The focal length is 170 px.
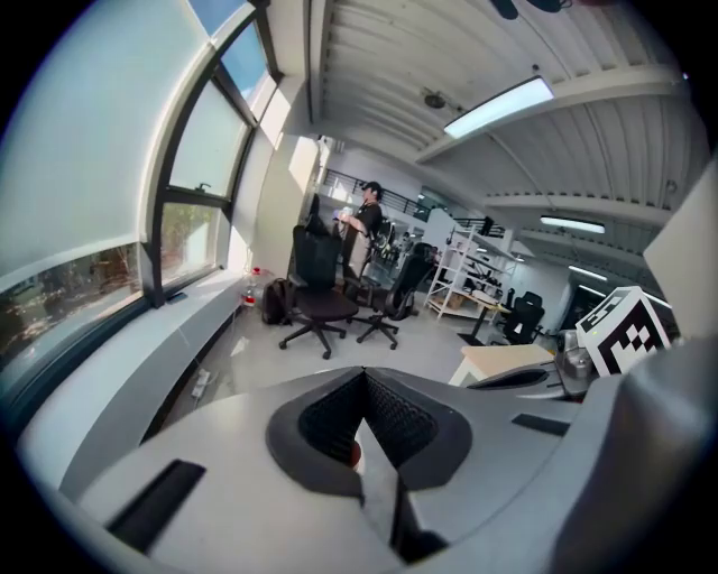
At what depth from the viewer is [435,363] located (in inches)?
65.48

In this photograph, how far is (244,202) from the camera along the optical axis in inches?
52.16

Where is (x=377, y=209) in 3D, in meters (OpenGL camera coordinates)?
(0.213, 0.835, -1.755)

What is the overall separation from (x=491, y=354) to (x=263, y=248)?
1895 millimetres

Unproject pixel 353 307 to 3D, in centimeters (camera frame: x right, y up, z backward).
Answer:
(-3.5, -19.3, -143.8)

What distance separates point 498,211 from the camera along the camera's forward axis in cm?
296.0

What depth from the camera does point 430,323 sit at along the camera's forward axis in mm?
2727

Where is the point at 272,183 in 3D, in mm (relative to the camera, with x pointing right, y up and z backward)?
(-797, 950, -1339)

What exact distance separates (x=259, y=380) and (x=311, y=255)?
1.060m

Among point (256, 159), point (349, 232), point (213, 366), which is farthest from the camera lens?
point (349, 232)

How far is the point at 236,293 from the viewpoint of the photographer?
134.3 cm

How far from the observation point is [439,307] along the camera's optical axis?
127.81 inches

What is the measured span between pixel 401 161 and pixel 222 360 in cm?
350.2

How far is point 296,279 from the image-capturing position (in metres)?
1.150

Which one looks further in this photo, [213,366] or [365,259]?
[365,259]

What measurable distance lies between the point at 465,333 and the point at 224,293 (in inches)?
136.48

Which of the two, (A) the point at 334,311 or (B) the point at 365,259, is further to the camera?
(B) the point at 365,259

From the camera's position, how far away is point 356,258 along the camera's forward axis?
1871mm

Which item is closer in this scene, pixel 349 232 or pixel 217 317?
pixel 217 317

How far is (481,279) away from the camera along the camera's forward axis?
3.189 metres

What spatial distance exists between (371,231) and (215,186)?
1535 mm

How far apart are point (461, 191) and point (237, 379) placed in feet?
13.677

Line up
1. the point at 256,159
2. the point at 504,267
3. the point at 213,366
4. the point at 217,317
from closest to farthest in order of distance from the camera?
1. the point at 213,366
2. the point at 217,317
3. the point at 256,159
4. the point at 504,267
